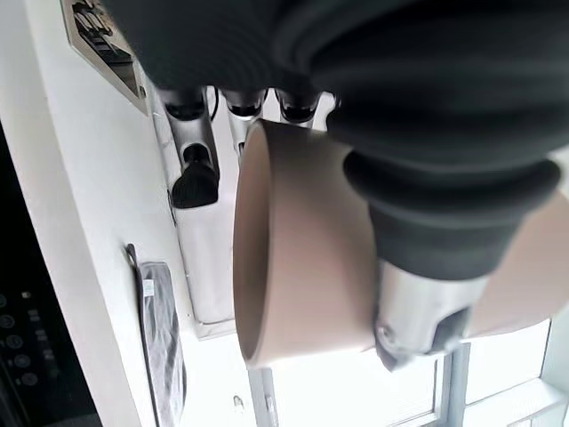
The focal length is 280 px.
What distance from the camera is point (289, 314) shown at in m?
0.088

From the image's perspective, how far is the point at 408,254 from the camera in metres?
0.065

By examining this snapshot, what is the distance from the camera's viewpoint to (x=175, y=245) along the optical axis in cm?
71.9

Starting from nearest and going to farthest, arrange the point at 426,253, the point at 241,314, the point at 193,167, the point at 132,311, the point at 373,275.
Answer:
1. the point at 426,253
2. the point at 373,275
3. the point at 193,167
4. the point at 241,314
5. the point at 132,311

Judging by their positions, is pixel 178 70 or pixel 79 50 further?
pixel 79 50

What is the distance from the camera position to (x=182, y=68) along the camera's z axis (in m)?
0.076

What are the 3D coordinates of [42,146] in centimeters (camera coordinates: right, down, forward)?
(-21.1, -7.0, 23.5)

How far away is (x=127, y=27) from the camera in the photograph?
0.214ft

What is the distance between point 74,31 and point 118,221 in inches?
7.98

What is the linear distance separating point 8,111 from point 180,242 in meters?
0.614

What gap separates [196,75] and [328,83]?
42 millimetres

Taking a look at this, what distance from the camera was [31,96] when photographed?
227mm

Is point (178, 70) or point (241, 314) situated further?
point (241, 314)

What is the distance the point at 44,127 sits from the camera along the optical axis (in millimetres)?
234

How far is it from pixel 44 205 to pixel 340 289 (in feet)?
0.925

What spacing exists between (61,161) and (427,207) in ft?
0.981

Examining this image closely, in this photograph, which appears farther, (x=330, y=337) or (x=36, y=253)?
(x=36, y=253)

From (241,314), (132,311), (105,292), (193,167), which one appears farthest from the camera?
(132,311)

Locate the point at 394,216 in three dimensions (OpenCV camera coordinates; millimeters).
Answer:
(23, -3, 62)

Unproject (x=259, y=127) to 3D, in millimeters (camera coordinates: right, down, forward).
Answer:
(-13, -42, 115)

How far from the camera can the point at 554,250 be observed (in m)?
0.108

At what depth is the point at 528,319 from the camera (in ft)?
0.374

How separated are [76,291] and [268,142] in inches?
10.76
